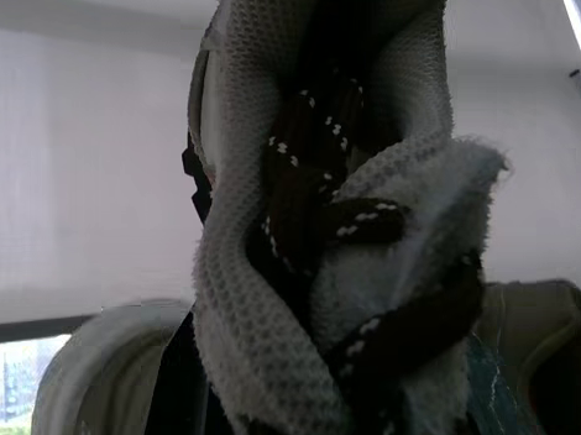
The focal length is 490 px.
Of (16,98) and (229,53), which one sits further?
(16,98)

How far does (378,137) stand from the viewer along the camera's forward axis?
74 mm

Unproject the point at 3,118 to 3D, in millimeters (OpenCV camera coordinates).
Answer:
(-515, -178, 834)

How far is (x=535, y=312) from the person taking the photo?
0.225 m

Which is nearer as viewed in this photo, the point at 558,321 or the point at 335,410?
the point at 335,410

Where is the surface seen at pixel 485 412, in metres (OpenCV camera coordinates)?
(0.025, 0.025, 0.065)

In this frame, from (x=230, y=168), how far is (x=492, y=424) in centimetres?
4.8

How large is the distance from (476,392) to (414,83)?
0.043 meters

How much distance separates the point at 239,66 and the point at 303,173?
19 millimetres

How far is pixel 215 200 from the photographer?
63 mm

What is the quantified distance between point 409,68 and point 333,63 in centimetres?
1.1

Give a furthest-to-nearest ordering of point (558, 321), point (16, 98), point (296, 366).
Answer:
point (16, 98) > point (558, 321) > point (296, 366)

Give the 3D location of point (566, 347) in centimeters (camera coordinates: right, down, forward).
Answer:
(12.4, 5.9, 22.7)

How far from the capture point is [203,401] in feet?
0.199

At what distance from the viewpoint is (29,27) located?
2.888 ft

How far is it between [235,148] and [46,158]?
2.963 feet

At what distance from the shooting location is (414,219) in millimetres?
57

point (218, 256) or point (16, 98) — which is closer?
point (218, 256)

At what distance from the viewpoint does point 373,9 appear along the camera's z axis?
73mm

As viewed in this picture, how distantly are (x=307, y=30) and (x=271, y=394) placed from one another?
0.164ft

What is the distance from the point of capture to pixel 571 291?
0.230 meters

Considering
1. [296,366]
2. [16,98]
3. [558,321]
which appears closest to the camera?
[296,366]

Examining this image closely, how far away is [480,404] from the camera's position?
0.215ft
